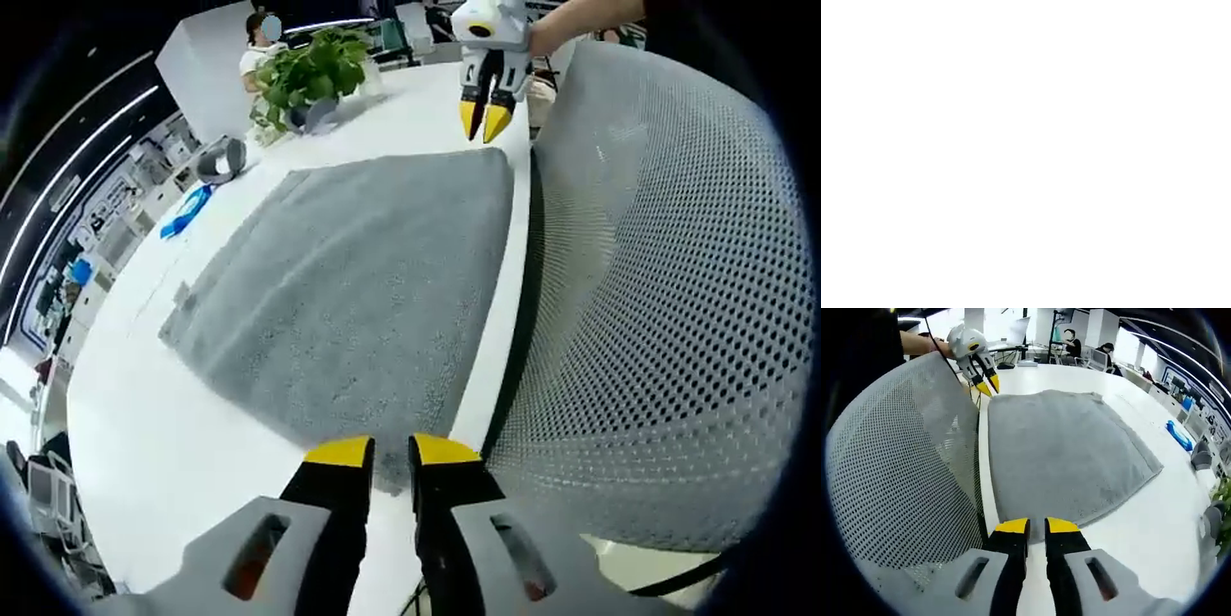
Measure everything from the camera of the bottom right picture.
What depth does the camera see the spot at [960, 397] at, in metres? Around 0.238 metres.
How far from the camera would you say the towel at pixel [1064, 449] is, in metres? That's 0.236 metres.
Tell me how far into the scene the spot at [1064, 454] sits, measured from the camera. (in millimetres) It's roughly 228 millimetres from the lens.
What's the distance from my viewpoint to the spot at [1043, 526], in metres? I'd say 0.152 metres.
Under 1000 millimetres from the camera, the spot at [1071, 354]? no
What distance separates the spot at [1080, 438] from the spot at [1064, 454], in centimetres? Looks like 6.0 centimetres.
